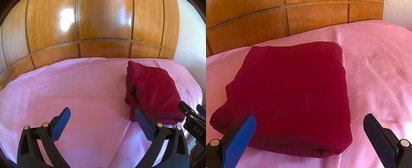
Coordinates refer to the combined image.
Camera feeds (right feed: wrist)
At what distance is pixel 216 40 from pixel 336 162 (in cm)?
49.9

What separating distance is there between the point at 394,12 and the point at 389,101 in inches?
30.06

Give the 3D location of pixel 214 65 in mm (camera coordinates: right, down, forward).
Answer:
(-292, -55, 327)

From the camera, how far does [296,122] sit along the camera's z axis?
0.166 m

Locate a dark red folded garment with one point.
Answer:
(296, 94)

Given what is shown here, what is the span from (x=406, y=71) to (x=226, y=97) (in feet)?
1.546

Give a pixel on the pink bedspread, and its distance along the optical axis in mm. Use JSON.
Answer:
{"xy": [390, 77], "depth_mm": 296}

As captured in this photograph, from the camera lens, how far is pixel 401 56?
36.0 cm

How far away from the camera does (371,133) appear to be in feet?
0.313

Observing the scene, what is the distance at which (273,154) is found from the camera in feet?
0.602

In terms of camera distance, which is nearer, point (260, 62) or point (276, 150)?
point (276, 150)

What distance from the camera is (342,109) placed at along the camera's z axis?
7.12 inches

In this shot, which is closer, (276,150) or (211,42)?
(276,150)

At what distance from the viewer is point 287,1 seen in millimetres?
394

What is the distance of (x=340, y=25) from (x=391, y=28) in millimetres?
286

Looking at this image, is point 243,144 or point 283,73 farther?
point 283,73

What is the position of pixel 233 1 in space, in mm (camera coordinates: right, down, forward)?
(-248, -265, 315)

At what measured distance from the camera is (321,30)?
46.9 centimetres

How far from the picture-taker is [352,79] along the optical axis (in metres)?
0.295
